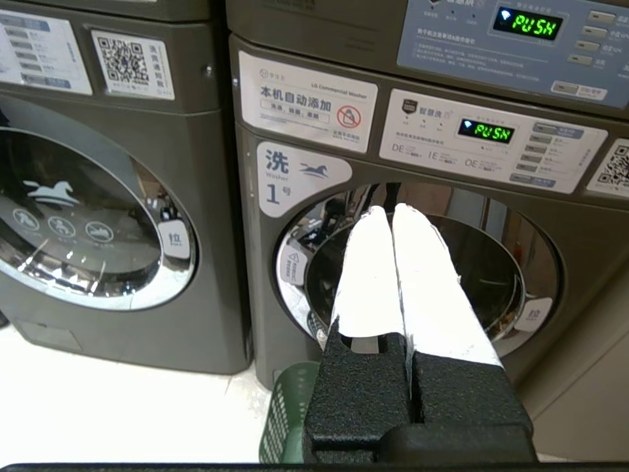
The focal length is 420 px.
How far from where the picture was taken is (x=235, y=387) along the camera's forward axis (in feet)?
4.149

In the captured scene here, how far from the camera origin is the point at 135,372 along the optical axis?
1281 millimetres

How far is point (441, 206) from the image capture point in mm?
655

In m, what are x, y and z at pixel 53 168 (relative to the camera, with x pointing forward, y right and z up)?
(0.809, -0.464, 0.121)

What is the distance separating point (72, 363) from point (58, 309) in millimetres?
265

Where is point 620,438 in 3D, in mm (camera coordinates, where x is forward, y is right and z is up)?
(1038, 803, -533)

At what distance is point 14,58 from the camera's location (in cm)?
64.0

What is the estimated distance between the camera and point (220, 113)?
27.21 inches

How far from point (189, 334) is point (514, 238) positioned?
2.703 ft

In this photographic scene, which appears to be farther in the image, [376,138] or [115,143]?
[115,143]

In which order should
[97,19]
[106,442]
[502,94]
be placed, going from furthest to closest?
[106,442]
[97,19]
[502,94]

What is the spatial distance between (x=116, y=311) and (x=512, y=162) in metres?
0.949

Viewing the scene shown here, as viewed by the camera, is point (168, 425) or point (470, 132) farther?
point (168, 425)

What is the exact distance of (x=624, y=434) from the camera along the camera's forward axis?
1017mm

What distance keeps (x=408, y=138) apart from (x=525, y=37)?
7.23 inches

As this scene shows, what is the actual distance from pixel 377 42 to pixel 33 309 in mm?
1098

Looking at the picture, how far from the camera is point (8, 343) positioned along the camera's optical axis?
133.1 cm

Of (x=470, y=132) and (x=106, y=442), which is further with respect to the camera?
(x=106, y=442)

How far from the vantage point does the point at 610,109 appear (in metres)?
0.488

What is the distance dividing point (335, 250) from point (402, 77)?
1.122 feet

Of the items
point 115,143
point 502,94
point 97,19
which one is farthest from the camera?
point 115,143

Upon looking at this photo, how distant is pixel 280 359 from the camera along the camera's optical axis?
1.102 meters

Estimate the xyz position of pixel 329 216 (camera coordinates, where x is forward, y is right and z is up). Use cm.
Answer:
(71.8, 2.6, 3.2)
